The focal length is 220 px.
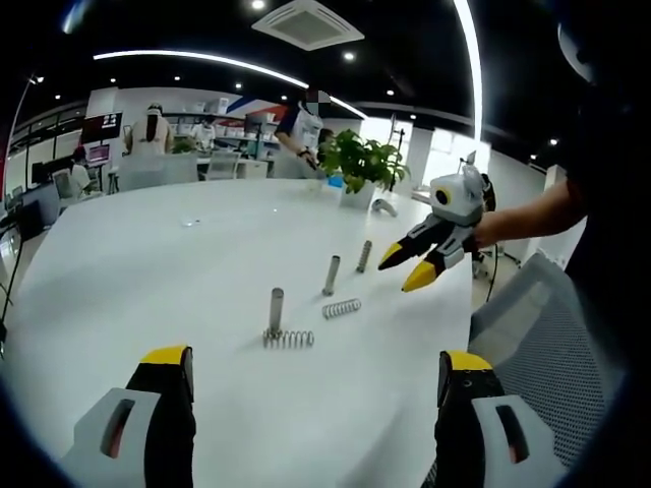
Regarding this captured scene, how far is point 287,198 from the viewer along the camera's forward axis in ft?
2.673

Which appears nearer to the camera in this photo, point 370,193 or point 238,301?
point 238,301

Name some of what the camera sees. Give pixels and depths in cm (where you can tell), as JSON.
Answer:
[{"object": "spring-wrapped pin", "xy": [365, 256], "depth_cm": 37.0}, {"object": "grey mesh chair", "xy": [550, 336]}]

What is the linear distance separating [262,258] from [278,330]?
17.1 cm

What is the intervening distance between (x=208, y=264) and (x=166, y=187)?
30.09 inches

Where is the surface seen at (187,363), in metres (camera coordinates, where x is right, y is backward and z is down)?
(-0.067, -0.081, 0.056)

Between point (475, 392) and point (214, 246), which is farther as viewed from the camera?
point (214, 246)

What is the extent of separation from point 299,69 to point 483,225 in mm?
5240

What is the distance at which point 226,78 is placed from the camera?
11.101 ft

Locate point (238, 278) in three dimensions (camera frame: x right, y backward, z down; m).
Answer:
(-0.121, -0.291, 0.038)

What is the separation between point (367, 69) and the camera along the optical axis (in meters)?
3.081

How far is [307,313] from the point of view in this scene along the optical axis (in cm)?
25.4

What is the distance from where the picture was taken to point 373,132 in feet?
16.608

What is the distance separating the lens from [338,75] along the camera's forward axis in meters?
3.584

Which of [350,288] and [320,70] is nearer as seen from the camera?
[350,288]

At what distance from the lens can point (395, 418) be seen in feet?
0.451

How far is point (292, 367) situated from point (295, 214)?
0.517 meters

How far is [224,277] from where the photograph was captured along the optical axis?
28.6 centimetres
